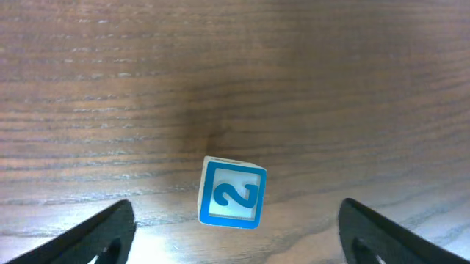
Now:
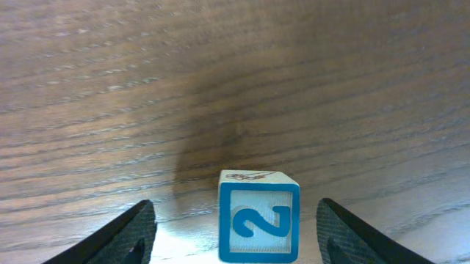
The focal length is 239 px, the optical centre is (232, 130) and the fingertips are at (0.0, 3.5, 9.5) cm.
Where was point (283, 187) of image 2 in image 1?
[254, 170]
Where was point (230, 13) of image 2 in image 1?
[229, 31]
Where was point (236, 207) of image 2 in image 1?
[218, 181]
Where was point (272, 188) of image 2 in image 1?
[246, 170]
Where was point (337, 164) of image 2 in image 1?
[296, 163]
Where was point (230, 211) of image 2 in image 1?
[213, 184]
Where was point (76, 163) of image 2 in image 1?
[79, 134]
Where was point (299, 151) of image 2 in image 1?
[269, 149]
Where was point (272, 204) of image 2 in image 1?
[244, 183]
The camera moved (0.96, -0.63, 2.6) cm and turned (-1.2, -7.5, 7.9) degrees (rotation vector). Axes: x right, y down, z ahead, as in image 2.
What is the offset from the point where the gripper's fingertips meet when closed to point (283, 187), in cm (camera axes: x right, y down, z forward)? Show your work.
Same point in image 1: (254, 170)
Lens distortion: small
With the camera's turn undone = (254, 170) rotated by (1.2, 7.5, -7.9) degrees = (291, 160)
Shift in y = 160 - 187 = -27 px
Pixels from centre = 160 - 130 = 30 px
Depth = (focal length * move down - pixels from centre * move ahead) / shift = (239 * (-0.63) - 30 * 2.6) / (-27) = (-150.57 - 78) / (-27) = -228.57 / (-27) = 8.5 cm
Right of the camera = (x - centre x) * depth / focal length = (283 - 232) * 8.5 / 239 = 1.8 cm
Down from the camera = (y - centre y) * depth / focal length = (187 - 130) * 8.5 / 239 = 2.0 cm
From the fingertips = (right, down, depth) - fingertips = (1.8, 2.0, 8.5) - (0.0, 3.5, 9.5) = (1.8, -1.5, -1.0) cm
If I closed now, would that point be between the fingertips? maybe
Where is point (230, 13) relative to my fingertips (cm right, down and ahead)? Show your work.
Same point in image 1: (229, 31)
Lens distortion: small
With the camera's turn undone = (229, 31) rotated by (1.2, 7.5, -7.9) degrees = (246, 24)
Shift in x = 246 - 230 = 16 px
Pixels from centre = 246 - 232 = 14 px
Depth = (focal length * move right - pixels from centre * move ahead) / shift = (239 * 0.96 - 14 * 2.6) / 16 = (229.44 - 36.4) / 16 = 193.04 / 16 = 12.1 cm
Right of the camera = (x - centre x) * depth / focal length = (230 - 232) * 12.1 / 239 = -0.1 cm
Down from the camera = (y - centre y) * depth / focal length = (13 - 130) * 12.1 / 239 = -5.9 cm
From the fingertips = (right, down, depth) - fingertips = (-0.1, -5.9, 12.1) - (0.0, 3.5, 9.5) = (-0.1, -9.4, 2.6) cm
If I closed now, would that point be between the fingertips? no
